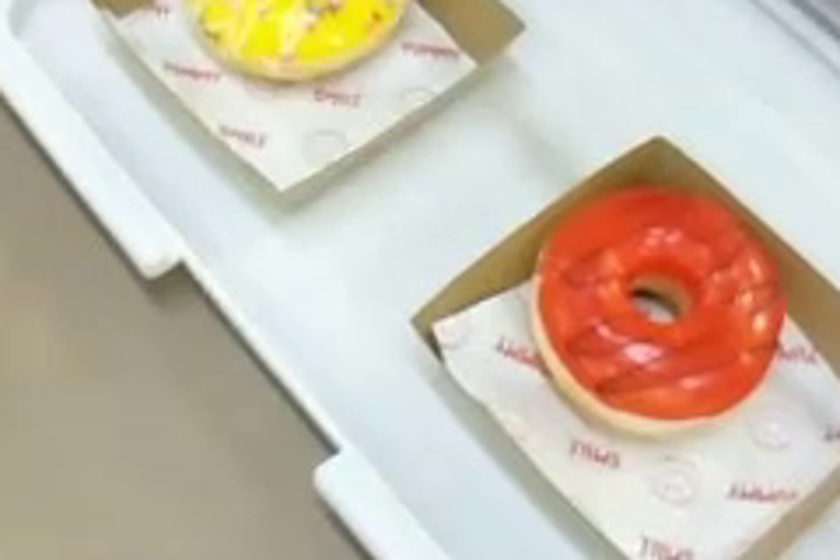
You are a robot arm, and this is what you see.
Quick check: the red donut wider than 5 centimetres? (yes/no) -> Yes.
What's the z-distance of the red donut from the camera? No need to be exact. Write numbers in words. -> Forty-six centimetres.
